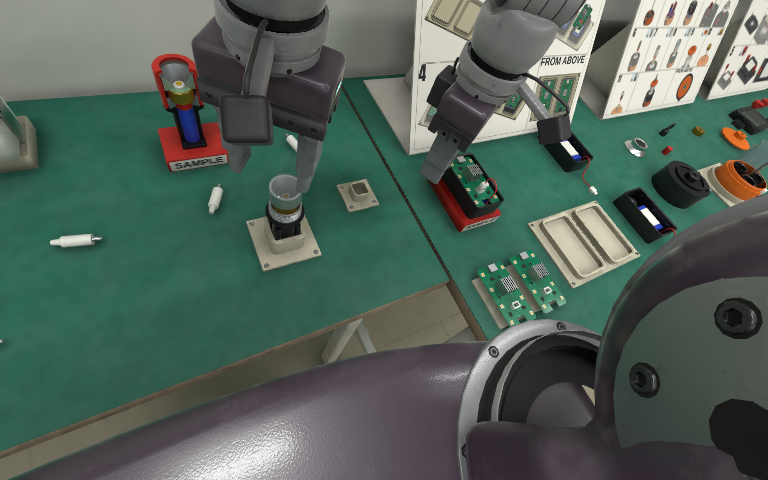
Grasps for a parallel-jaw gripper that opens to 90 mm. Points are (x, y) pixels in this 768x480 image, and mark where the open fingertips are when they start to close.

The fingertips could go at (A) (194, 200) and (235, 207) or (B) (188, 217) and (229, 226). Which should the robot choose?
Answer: A

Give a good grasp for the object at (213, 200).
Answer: [[202, 198], [229, 202]]

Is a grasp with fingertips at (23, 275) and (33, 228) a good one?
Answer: No

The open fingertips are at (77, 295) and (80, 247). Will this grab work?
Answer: No

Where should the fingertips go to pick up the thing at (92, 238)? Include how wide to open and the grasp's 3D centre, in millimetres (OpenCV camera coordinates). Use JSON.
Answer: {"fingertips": [[78, 231], [78, 256]], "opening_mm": 33, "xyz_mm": [-340, 4, 398]}

